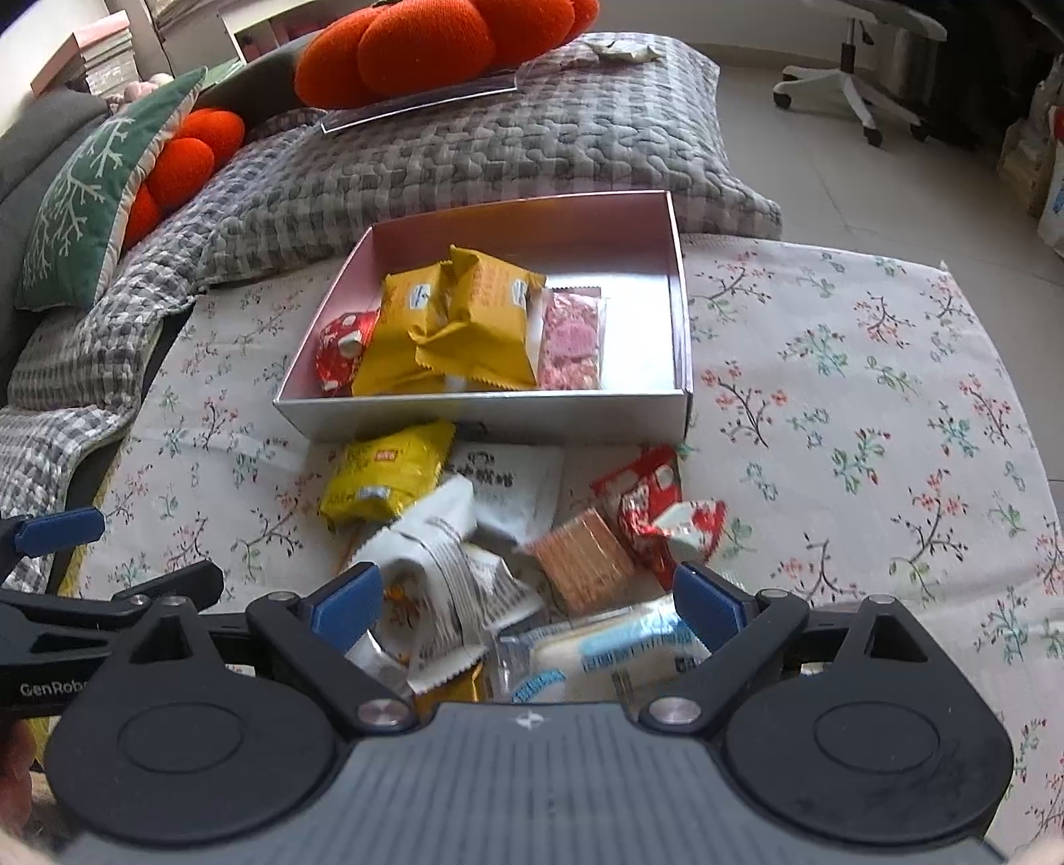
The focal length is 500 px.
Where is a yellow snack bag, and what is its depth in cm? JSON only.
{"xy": [386, 476], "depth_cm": 25.2}
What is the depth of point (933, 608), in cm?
18.8
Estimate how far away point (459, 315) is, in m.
0.28
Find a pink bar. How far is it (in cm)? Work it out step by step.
Position in the image: (572, 340)
Opposite edges: (540, 337), (602, 340)
Apparent size = √((602 - 540)² + (340 - 337)²) = 62 px
Physical size ≈ 3.7 cm
Distance = focal length × physical size / apparent size = 500 × 3.7 / 62 = 29.8 cm
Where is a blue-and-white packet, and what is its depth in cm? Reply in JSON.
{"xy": [612, 649], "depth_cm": 19.5}
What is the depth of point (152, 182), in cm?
47.9
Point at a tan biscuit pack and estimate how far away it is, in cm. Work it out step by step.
Position in the image: (582, 559)
Opposite edges: (560, 527), (613, 605)
Apparent size = √((613 - 560)² + (605 - 527)²) = 94 px
Physical size ≈ 4.4 cm
Distance = focal length × physical size / apparent size = 500 × 4.4 / 94 = 23.4 cm
